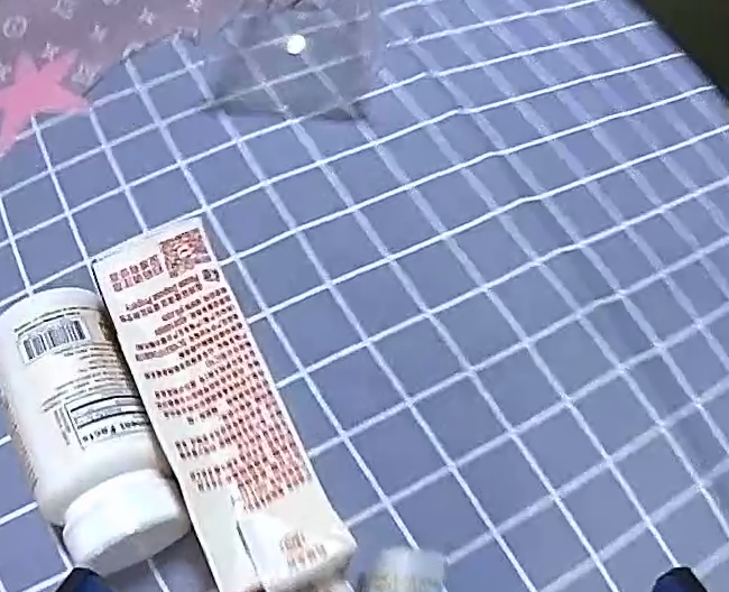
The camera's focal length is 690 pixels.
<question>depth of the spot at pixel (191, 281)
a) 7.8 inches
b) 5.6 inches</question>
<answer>a)</answer>
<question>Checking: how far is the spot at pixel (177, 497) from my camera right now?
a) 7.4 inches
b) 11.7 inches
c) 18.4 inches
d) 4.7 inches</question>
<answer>a)</answer>
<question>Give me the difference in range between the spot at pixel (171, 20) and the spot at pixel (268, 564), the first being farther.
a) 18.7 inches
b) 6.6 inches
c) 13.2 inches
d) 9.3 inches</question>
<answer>b)</answer>
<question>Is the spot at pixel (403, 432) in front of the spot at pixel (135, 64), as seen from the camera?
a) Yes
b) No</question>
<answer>a)</answer>
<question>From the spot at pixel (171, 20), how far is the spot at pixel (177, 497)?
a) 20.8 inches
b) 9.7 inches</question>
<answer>b)</answer>
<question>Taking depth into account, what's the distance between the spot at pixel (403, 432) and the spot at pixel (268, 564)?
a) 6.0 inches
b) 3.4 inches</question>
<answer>b)</answer>
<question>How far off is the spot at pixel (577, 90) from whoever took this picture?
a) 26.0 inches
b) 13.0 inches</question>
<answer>b)</answer>
